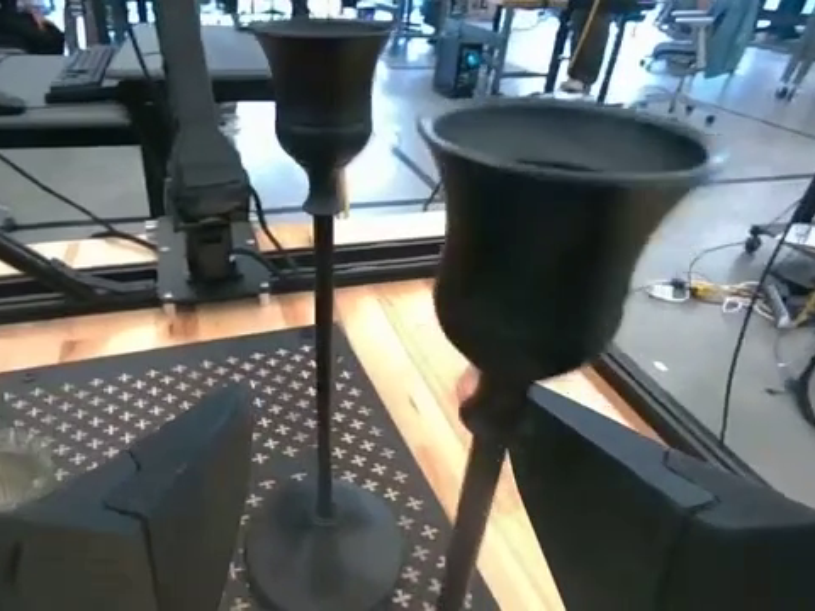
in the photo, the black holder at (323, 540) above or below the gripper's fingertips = below
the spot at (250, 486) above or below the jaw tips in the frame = below
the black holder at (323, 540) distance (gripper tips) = 147 millimeters
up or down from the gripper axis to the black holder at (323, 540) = down
